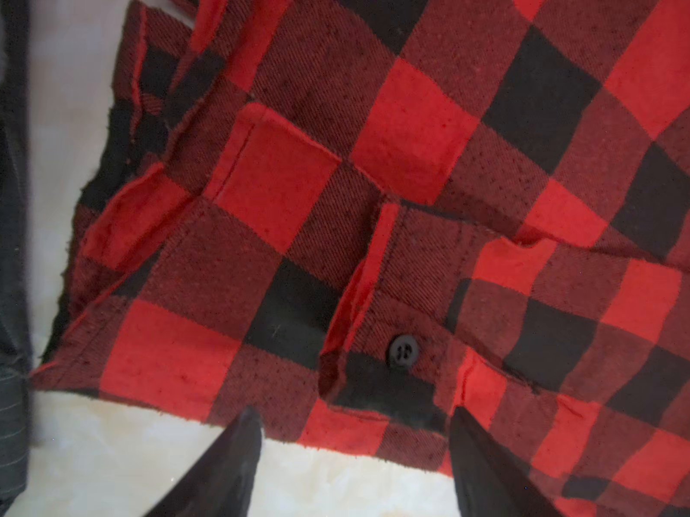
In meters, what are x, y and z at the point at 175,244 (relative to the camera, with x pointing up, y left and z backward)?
(0.005, 0.057, -0.100)

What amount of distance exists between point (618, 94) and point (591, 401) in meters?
0.136

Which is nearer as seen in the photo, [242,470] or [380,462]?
[242,470]

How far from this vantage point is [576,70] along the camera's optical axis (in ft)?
0.372

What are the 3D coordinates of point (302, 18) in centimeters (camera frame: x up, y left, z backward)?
(7.5, 1.4, -9.7)

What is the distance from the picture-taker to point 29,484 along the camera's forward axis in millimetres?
137

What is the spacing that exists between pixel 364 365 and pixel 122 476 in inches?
5.42

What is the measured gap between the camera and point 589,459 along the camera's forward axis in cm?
15.3

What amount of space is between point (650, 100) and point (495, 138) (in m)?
0.072

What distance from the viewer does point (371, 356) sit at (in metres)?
0.098

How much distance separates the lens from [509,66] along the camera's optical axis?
11.0 cm

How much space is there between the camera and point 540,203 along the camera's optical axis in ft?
0.406

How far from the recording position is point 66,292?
11.4cm

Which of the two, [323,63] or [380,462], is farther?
[380,462]

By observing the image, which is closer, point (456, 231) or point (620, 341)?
point (456, 231)

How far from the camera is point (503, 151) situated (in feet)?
0.382

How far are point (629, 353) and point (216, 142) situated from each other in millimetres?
209
